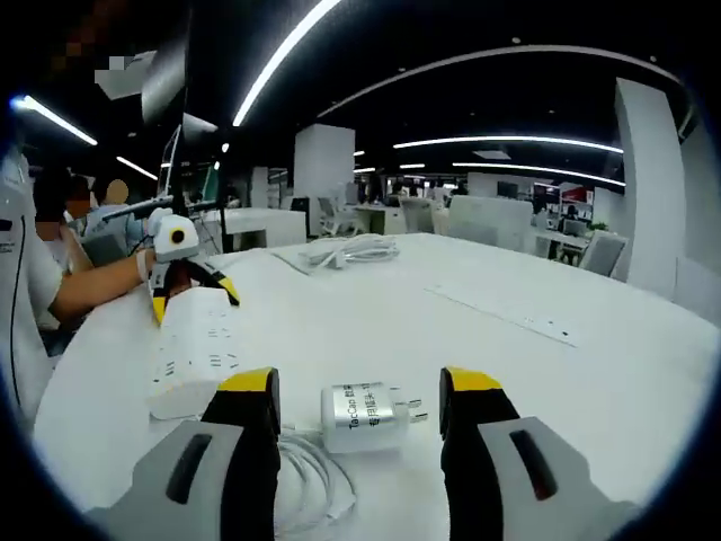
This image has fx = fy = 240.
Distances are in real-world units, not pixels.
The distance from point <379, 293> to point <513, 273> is 36cm.
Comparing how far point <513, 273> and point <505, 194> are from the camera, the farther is point <505, 194>.
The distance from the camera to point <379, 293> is 37cm.
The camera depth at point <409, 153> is 503cm.
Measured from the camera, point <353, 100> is 351cm away.
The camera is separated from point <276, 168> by 483cm.
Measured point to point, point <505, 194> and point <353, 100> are 382cm apart.
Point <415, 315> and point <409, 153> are 559cm apart.
